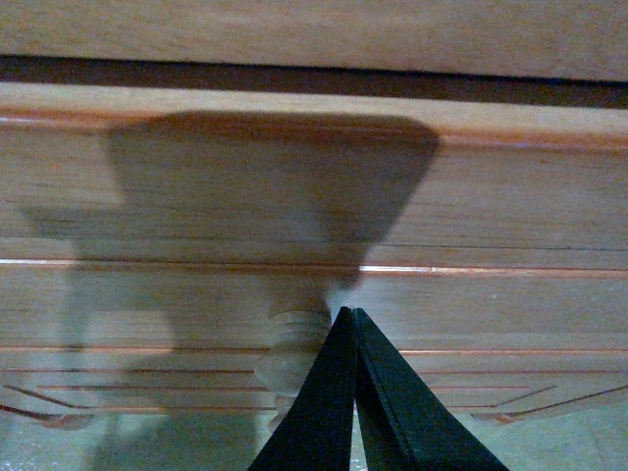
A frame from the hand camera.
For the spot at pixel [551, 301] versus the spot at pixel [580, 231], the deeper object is the spot at pixel [551, 301].
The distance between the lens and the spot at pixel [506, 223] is 2.7 inches.
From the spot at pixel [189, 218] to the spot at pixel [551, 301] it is 3.6 inches.
